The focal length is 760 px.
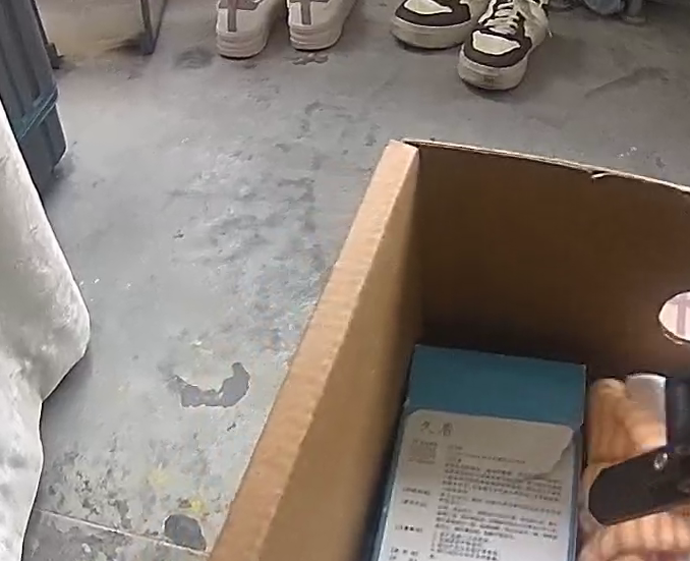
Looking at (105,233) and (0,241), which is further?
(105,233)

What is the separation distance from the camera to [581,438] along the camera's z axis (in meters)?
0.266

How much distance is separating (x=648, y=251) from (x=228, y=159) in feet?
2.916

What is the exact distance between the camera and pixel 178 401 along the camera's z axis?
2.669ft

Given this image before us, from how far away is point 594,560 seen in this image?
0.232 m

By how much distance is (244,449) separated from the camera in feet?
2.535

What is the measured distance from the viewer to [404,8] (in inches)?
48.88

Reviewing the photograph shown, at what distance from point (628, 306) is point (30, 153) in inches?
34.98

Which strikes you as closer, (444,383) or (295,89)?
(444,383)

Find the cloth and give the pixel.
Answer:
(639, 535)

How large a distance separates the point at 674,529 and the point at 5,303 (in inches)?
25.03

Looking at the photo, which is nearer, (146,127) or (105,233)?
(105,233)

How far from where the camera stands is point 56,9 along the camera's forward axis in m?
1.275

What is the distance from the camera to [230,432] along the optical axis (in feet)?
2.582

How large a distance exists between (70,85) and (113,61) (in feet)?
0.296

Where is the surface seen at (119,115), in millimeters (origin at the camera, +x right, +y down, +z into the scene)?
(-359, -275, 1174)

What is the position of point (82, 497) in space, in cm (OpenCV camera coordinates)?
(-27.5, 21.9, 73.4)

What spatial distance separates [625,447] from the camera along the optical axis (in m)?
0.243
